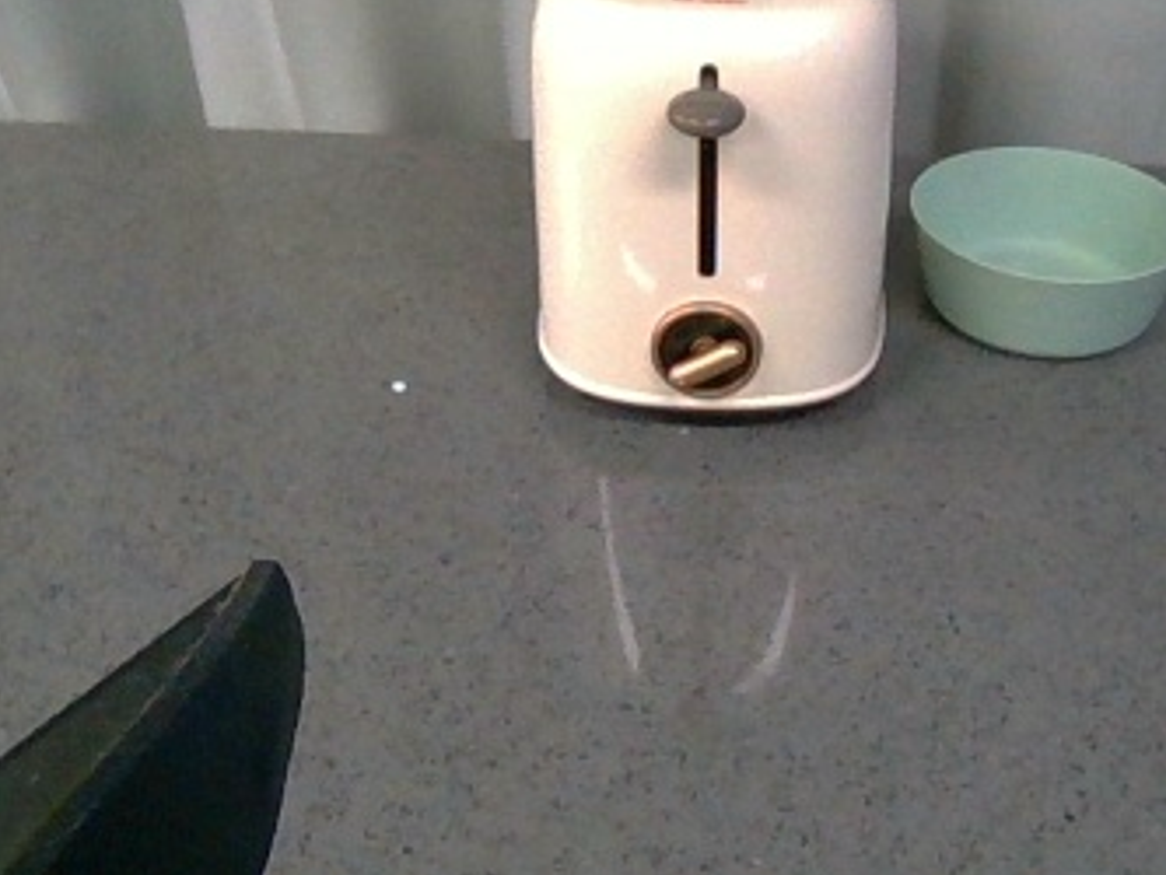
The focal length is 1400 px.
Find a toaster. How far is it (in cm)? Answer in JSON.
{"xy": [709, 99], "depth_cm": 43.8}
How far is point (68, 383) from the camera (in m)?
0.56
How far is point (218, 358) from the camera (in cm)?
57.3
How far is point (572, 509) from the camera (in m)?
0.49
